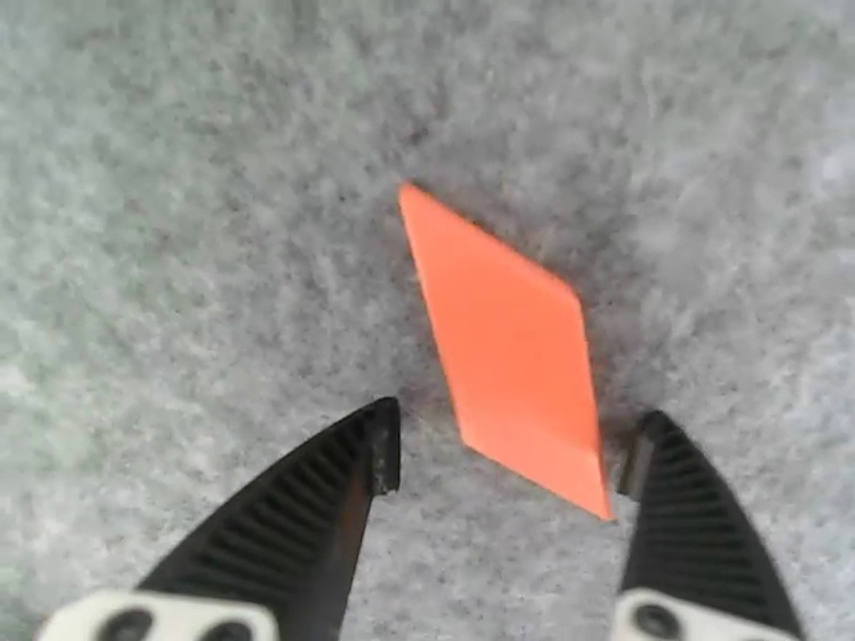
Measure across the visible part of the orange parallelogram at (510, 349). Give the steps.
True span ≈ 2.6 cm
Edges: (443, 368), (584, 330)
Span in the image = √((584 − 443)² + (368 − 330)²) = 146 px
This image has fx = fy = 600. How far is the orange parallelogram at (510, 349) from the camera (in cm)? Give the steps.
Depth = focal length × true span ÷ span in the image = 600 × 2.6 ÷ 146 = 10.7 cm
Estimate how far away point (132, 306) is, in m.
0.117
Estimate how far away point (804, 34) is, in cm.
9.0
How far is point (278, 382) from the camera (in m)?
0.122
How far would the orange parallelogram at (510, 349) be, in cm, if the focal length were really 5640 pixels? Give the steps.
Depth = focal length × true span ÷ span in the image = 5640 × 2.6 ÷ 146 = 100.4 cm
